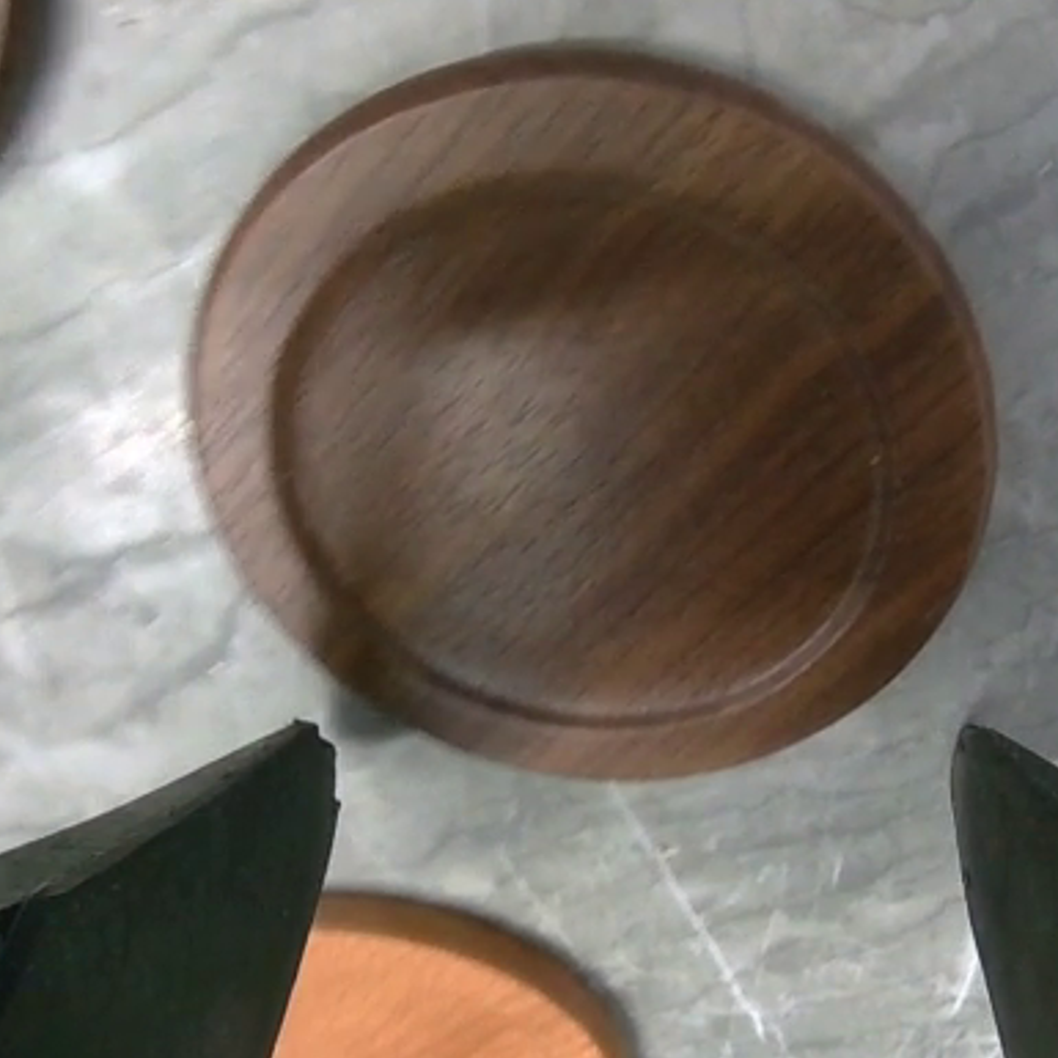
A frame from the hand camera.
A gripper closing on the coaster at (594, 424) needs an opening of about 0.086 metres.
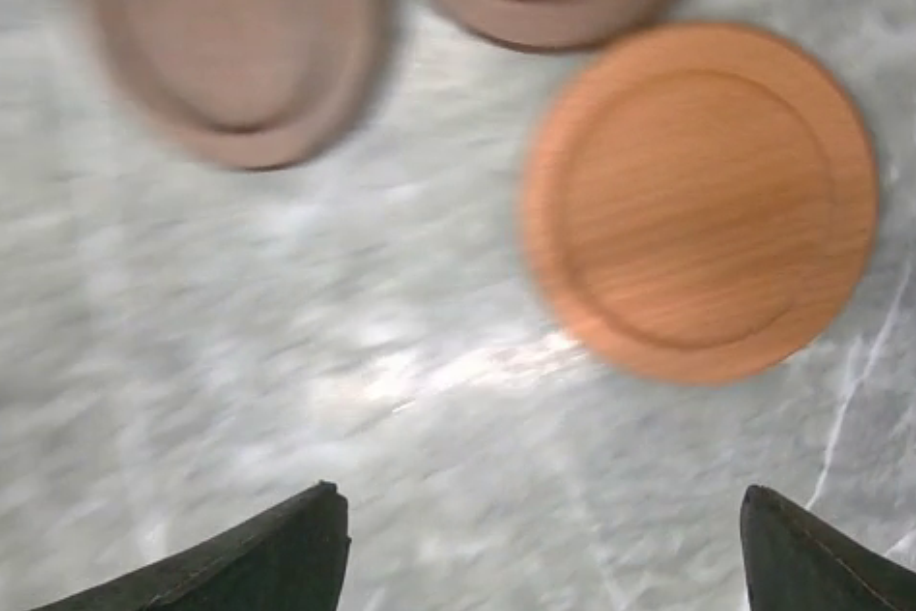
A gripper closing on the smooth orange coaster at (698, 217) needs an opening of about 0.088 metres.
